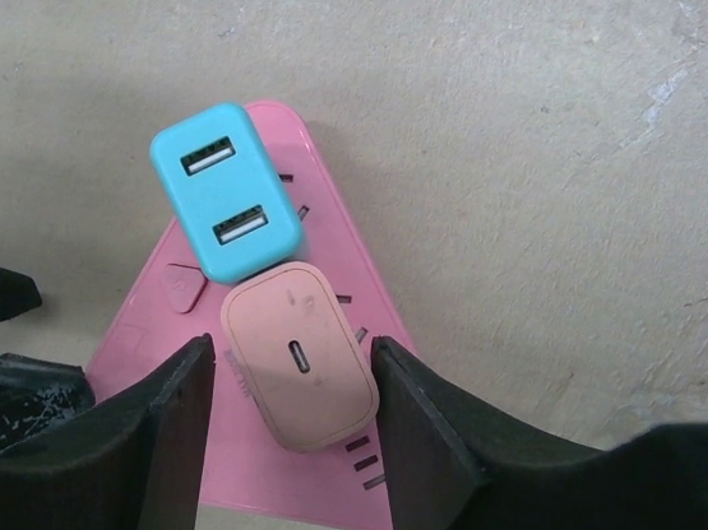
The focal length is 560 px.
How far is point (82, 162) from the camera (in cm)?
22.1
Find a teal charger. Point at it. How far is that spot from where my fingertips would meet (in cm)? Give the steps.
Where the fingertips would meet: at (293, 354), depth ≈ 14.8 cm
Teal charger: at (216, 171), depth ≈ 12.7 cm
Forward = object depth − fingertip depth = 12.7 − 14.8 = -2.1 cm
Right of the fingertips ≈ -1.7 cm
Down from the fingertips ≈ -4.6 cm
Straight-line distance = √(forward² + right² + down²) = √((-2.1)² + (-1.7)² + (-4.6)²) = 5.3 cm
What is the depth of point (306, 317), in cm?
12.9
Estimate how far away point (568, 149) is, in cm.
18.5
